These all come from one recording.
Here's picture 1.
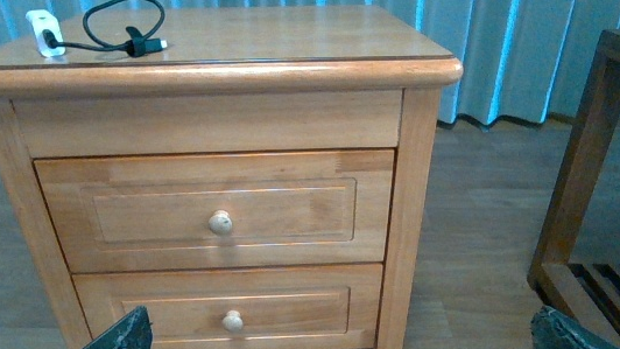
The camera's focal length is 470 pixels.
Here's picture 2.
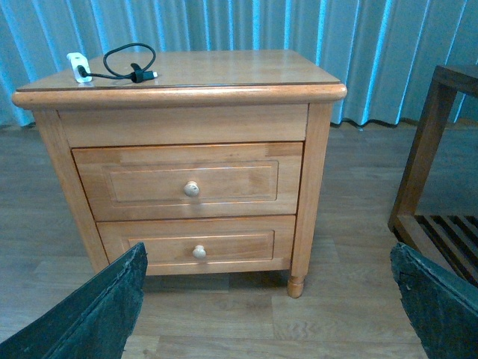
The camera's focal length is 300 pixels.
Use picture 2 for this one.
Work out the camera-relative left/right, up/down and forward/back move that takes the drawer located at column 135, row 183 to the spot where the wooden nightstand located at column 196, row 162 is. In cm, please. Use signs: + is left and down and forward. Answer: (-10.7, -3.4, -1.5)
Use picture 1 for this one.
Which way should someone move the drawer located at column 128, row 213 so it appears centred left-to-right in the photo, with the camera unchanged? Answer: right
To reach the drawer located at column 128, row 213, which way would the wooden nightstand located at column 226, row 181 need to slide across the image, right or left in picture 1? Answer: left
